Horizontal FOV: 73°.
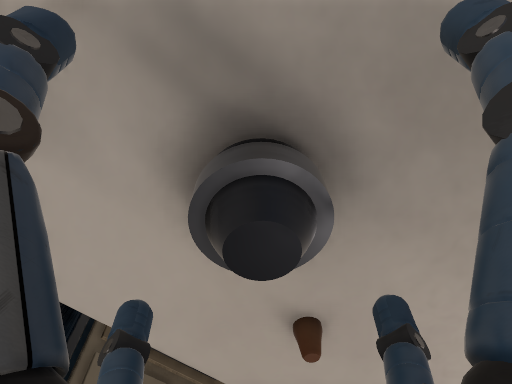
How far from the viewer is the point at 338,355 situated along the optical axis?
1.354ft

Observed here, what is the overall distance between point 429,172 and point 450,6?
0.120 metres

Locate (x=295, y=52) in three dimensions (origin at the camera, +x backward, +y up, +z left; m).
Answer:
(-0.230, 0.093, -0.026)

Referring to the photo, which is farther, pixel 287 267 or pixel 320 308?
pixel 320 308

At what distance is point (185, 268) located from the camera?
1.097 feet

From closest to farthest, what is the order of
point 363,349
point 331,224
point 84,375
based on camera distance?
point 331,224
point 363,349
point 84,375

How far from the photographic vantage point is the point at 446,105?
25.0 cm

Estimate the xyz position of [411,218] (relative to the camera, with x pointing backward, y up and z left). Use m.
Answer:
(-0.305, -0.023, -0.137)

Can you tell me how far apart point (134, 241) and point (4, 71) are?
0.246 metres

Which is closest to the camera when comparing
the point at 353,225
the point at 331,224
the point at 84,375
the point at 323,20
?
the point at 323,20

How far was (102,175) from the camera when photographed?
279mm

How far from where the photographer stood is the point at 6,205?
0.206 feet

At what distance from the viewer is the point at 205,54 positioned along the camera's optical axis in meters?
0.230

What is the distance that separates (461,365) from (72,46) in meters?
0.514

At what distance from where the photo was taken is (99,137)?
26.1 cm

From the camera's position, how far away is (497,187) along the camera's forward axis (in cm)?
6.7

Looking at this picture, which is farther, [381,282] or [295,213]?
[381,282]

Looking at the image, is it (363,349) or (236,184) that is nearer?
(236,184)

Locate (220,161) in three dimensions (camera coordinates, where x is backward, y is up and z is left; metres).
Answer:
(-0.237, 0.021, 0.024)

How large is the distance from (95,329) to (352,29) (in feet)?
4.509

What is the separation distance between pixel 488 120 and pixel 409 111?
0.188 metres

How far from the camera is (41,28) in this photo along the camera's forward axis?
0.363 feet

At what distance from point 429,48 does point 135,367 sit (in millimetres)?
259
